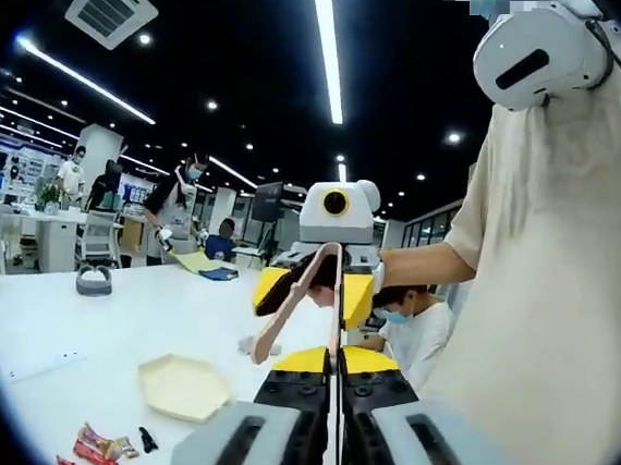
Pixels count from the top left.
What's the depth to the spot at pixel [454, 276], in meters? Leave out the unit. 0.335
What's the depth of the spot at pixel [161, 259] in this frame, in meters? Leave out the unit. 1.350
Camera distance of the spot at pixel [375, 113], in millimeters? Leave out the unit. 2698
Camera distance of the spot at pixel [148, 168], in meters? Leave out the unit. 4.738
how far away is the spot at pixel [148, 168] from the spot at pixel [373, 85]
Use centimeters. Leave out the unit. 553.0
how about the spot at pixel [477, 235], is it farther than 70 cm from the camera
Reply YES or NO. NO
